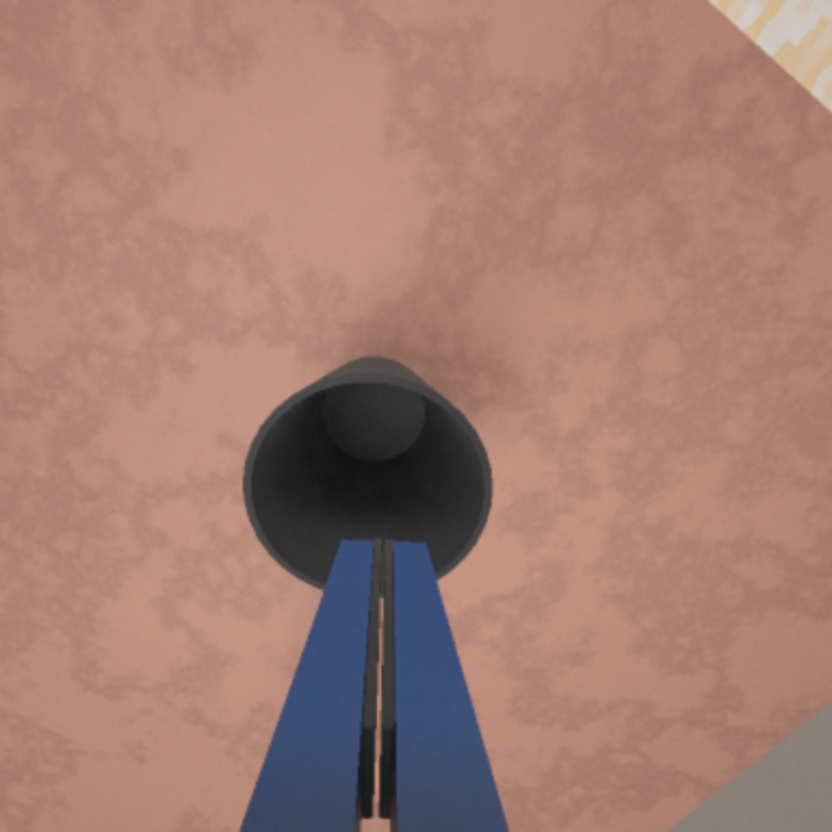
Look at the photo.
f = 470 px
Camera-to-cup range (mm)? Return JSON.
Answer: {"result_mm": 261}
I'm the arm. In my wrist camera, how far is the surface at (757, 694) above or below where I'm pointing (mm)? Return JSON. Count up as positive.
Answer: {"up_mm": -223}
Before approaching the surface at (536, 703), how far must I move horizontally and vertically to be lined up (mm)? Return JSON. Count left and up as positive.
Answer: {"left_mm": -107, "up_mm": -234}
Is it a move to the right to line the TCP up with the cup? Return JSON.
Answer: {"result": false}
What's the remaining forward stroke to the surface at (627, 512) (mm)? Return JSON.
Answer: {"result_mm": 169}
